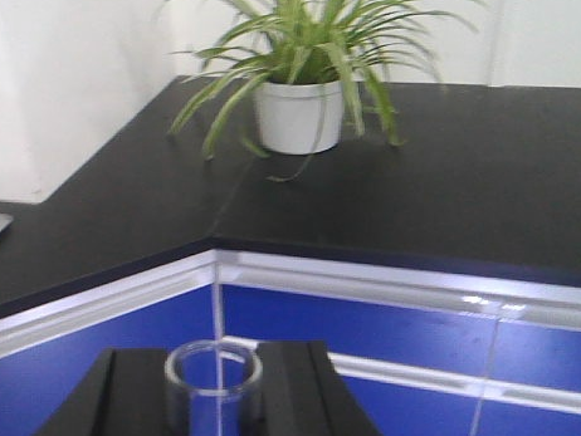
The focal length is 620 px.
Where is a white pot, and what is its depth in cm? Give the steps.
Position in the image: (299, 117)
Endpoints: (258, 119), (341, 117)
Span in pixels = √((341 - 258)² + (119 - 117)²) = 83 px
Real span ≈ 14.2 cm
Distance = focal length · real span / span in pixels = 620 · 14.2 / 83 = 106.1 cm
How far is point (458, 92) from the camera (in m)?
1.311
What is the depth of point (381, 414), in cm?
98.0
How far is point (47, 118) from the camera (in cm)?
96.0
